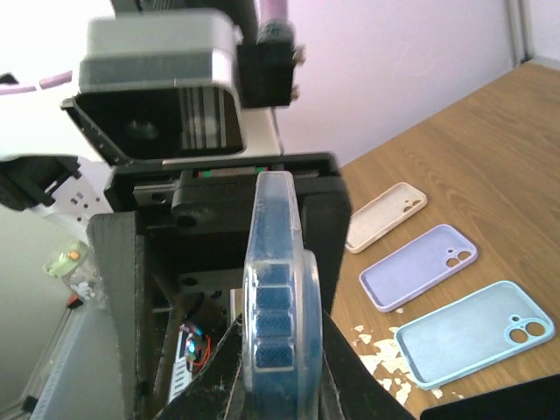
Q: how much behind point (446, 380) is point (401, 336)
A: In this image, point (401, 336) is behind point (446, 380) by roughly 6.0 centimeters.
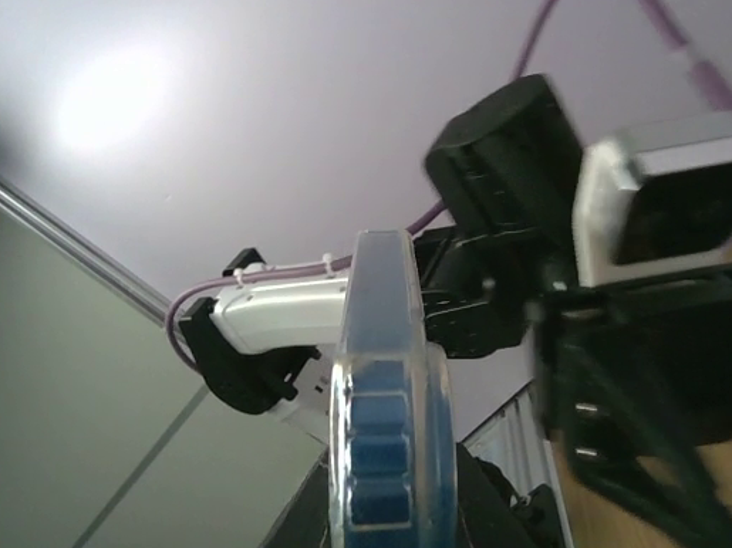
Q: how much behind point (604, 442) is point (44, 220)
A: In this image, point (44, 220) is behind point (604, 442) by roughly 68.8 centimeters.
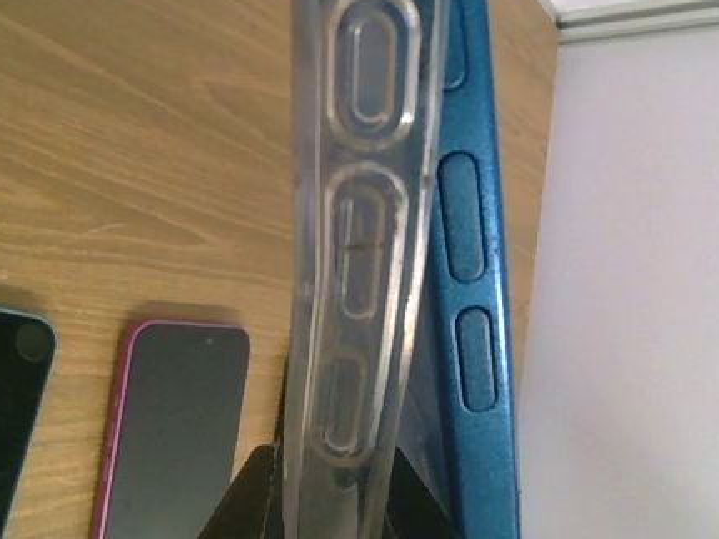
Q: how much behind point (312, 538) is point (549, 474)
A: In this image, point (549, 474) is behind point (312, 538) by roughly 61.9 centimeters.
